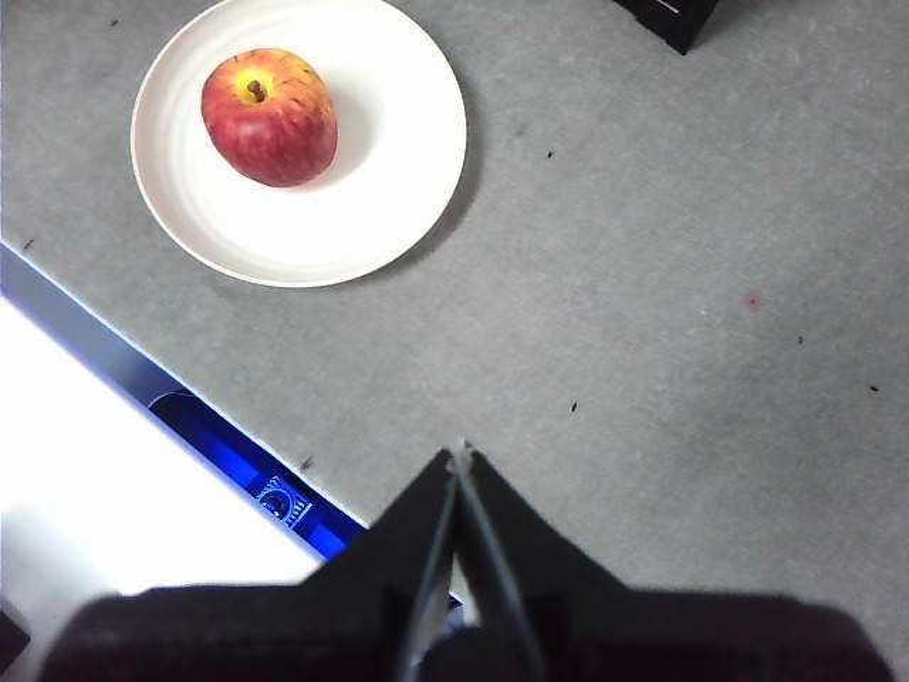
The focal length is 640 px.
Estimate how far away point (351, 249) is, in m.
0.393
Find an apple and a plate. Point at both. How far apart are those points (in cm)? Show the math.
Apple: pixel (271, 117), depth ~ 34.2 cm
Plate: pixel (385, 158), depth ~ 40.8 cm
Gap across the image ~ 5.2 cm
Depth gap = 40.8 - 34.2 = 6.6 cm
Total distance = sqrt(gap across the image**2 + depth gap**2) = sqrt(5.2**2 + 6.6**2) = 8.4 cm
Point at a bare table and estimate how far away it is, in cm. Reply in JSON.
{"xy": [682, 327], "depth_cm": 39.8}
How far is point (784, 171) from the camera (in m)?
0.419
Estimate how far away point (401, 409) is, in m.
0.383
